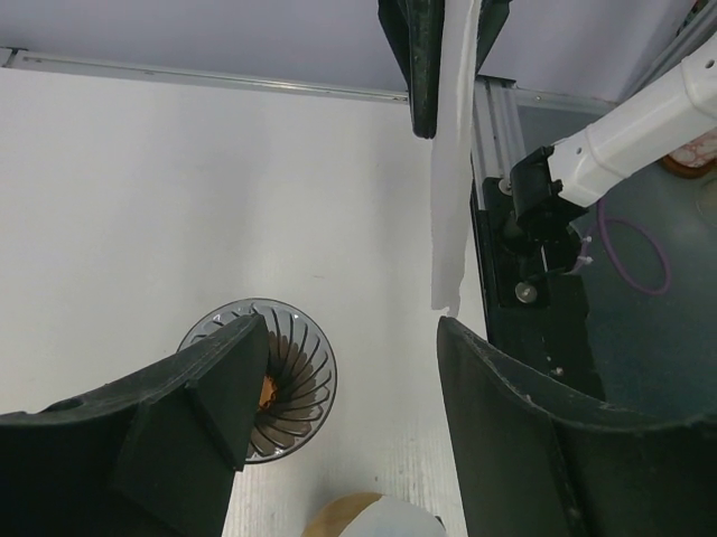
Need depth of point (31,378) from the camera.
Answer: around 0.455 m
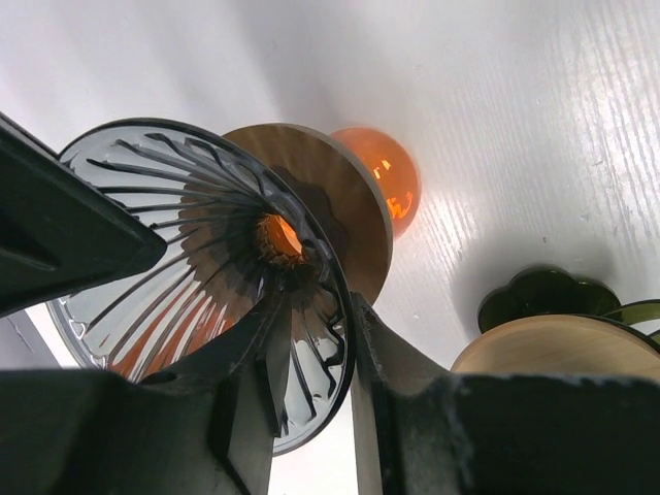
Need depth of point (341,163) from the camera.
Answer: around 0.158 m
